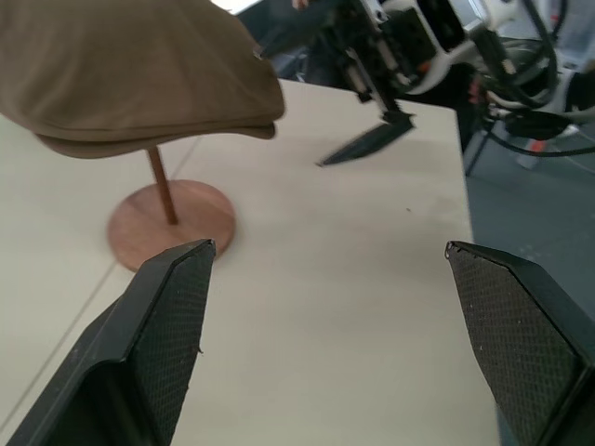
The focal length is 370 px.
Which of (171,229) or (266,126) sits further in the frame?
(171,229)

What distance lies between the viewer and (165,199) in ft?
1.290

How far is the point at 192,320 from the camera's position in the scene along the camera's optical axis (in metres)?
0.085

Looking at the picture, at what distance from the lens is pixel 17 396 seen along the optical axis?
0.285 metres

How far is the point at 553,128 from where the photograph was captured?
0.350 meters

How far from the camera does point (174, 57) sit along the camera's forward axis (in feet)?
0.781

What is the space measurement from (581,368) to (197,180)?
1.523ft

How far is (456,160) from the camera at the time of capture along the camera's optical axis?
55.8 centimetres

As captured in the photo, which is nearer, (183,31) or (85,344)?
(85,344)

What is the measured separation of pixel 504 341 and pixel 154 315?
0.231 ft

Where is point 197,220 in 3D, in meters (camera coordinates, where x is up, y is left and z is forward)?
(0.005, 0.114, 0.420)

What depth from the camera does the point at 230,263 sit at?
1.284ft

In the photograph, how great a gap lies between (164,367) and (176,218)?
363mm

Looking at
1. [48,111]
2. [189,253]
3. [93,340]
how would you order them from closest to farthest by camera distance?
[93,340] → [189,253] → [48,111]

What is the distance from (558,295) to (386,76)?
0.210 metres

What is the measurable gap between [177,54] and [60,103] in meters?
0.079

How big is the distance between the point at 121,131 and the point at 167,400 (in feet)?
0.682

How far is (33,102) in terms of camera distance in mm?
226

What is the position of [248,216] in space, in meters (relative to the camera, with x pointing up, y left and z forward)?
(0.010, 0.059, 0.444)

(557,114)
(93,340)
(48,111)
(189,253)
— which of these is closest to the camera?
(93,340)

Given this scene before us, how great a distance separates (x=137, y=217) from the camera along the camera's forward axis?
413 millimetres

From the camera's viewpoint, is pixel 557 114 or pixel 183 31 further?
pixel 557 114

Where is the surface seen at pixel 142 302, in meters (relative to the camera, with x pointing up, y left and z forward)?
(-0.014, 0.028, 0.066)
